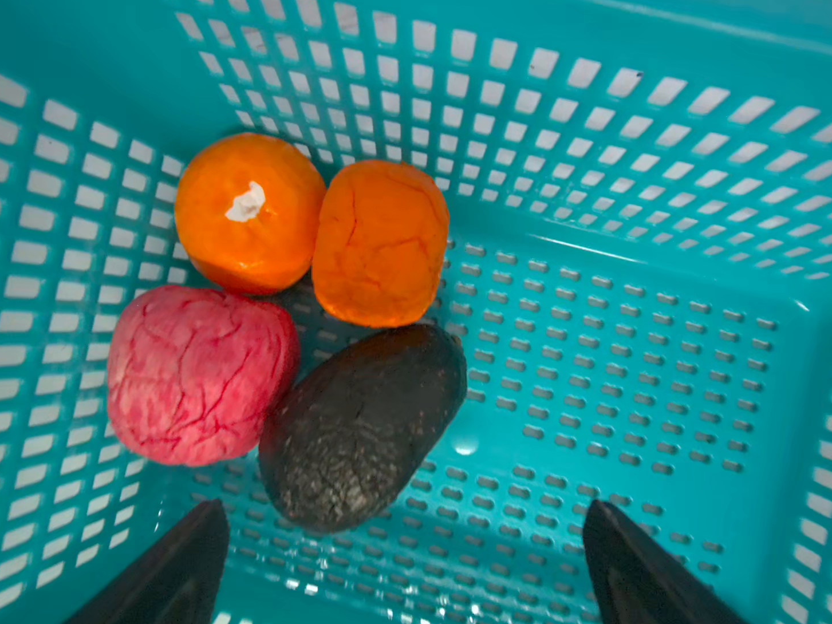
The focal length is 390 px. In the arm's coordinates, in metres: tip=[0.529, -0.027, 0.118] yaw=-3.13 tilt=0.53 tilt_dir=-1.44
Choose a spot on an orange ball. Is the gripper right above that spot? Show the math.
Orange ball: pixel (251, 212)
Going straight down, the gripper lands at: (415, 465)
Gap right in the image: about -0.063 m
Gap up in the image: about 0.088 m
Image right, in the arm's axes = (cos(yaw), sin(yaw)) = (cos(-3.13), sin(-3.13)) = (-1.000, -0.012)
Image up, in the arm's axes = (-sin(yaw), cos(yaw)) = (0.012, -1.000)
Move = gap right * image right + gap up * image up = -0.063 * (-1.000, -0.012) + 0.088 * (0.012, -1.000) = (0.064, -0.087) m
Target = tip + move = (0.529, -0.027) + (0.064, -0.087) = (0.593, -0.114) m
Distance to move = sqrt(0.064^2 + (-0.087)^2) = 0.108 m
Lined up (within 0.02 m)? 0.108 >= 0.02, so no
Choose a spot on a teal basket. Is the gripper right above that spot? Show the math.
Teal basket: pixel (643, 146)
Going straight down, the gripper lands at: (415, 465)
Gap right in the image: about 0.071 m
Gap up in the image: about 0.098 m
Image right, in the arm's axes = (cos(yaw), sin(yaw)) = (cos(-3.13), sin(-3.13)) = (-1.000, -0.012)
Image up, in the arm's axes = (-sin(yaw), cos(yaw)) = (0.012, -1.000)
Move = gap right * image right + gap up * image up = 0.071 * (-1.000, -0.012) + 0.098 * (0.012, -1.000) = (-0.070, -0.099) m
Target = tip + move = (0.529, -0.027) + (-0.070, -0.099) = (0.459, -0.126) m
Distance to move = sqrt((-0.070)^2 + (-0.099)^2) = 0.121 m
Lined up (within 0.02 m)? 0.121 >= 0.02, so no
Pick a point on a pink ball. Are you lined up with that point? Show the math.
Pink ball: pixel (199, 375)
Going straight down, the gripper lands at: (415, 465)
Gap right in the image: about -0.073 m
Gap up in the image: about 0.032 m
Image right, in the arm's axes = (cos(yaw), sin(yaw)) = (cos(-3.13), sin(-3.13)) = (-1.000, -0.012)
Image up, in the arm's axes = (-sin(yaw), cos(yaw)) = (0.012, -1.000)
Move = gap right * image right + gap up * image up = -0.073 * (-1.000, -0.012) + 0.032 * (0.012, -1.000) = (0.073, -0.031) m
Target = tip + move = (0.529, -0.027) + (0.073, -0.031) = (0.602, -0.058) m
Distance to move = sqrt(0.073^2 + (-0.031)^2) = 0.079 m
Lined up (within 0.02 m)? 0.079 >= 0.02, so no
